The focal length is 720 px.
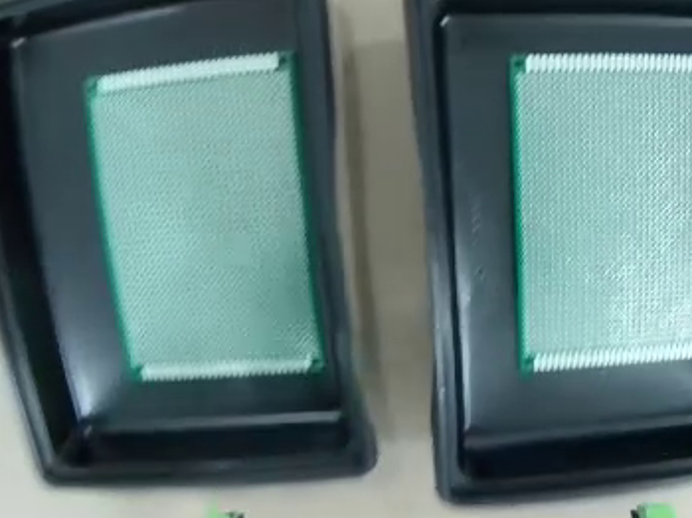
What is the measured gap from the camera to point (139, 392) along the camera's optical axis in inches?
11.12

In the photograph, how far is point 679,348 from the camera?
26.0 centimetres

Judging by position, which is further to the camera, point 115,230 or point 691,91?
point 115,230

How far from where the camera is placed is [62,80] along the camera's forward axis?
254 millimetres

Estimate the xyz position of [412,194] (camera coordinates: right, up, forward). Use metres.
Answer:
(0.024, 0.023, 0.257)

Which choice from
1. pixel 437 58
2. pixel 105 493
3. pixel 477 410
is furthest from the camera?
pixel 105 493

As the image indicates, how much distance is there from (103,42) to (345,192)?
4.26 inches

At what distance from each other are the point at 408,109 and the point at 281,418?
0.129 meters

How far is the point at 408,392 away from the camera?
0.900ft

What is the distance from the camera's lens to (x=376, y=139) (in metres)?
0.253

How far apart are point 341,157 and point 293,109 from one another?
0.079 ft

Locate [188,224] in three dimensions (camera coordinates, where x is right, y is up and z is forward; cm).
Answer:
(-5.9, 1.3, 26.4)

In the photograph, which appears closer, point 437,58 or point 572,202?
point 437,58

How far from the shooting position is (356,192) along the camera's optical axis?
258 millimetres

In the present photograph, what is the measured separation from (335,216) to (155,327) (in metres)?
0.092

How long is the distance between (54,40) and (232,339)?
136 mm

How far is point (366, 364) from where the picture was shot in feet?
0.896

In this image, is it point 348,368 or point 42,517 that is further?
point 42,517

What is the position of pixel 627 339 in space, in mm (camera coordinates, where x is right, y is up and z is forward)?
(110, -31, 262)

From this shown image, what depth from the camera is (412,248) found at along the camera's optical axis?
26.1cm

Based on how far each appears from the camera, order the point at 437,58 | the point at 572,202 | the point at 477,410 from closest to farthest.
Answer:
the point at 437,58, the point at 572,202, the point at 477,410

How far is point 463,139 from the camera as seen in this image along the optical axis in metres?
0.249

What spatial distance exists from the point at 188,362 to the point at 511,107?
0.515 ft
